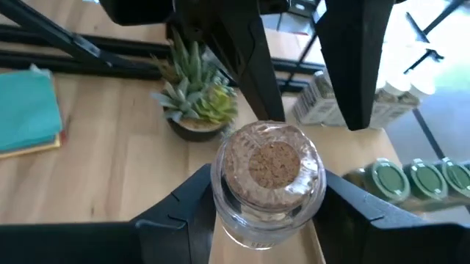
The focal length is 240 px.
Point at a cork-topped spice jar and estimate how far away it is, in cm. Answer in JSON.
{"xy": [266, 171], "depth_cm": 7.2}
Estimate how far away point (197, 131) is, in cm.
31.7
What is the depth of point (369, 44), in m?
0.103
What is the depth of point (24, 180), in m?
0.288
